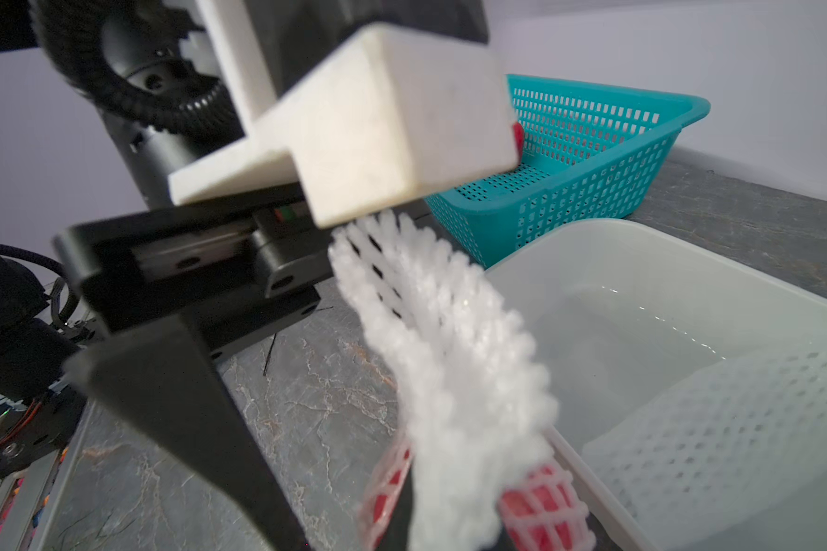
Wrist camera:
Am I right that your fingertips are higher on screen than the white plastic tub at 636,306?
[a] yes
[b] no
b
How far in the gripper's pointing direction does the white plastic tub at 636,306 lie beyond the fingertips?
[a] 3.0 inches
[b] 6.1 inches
b
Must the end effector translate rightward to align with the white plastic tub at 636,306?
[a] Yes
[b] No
a
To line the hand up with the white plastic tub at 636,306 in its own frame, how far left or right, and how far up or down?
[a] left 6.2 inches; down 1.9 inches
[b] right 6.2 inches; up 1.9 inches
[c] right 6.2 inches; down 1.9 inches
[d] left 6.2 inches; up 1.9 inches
c
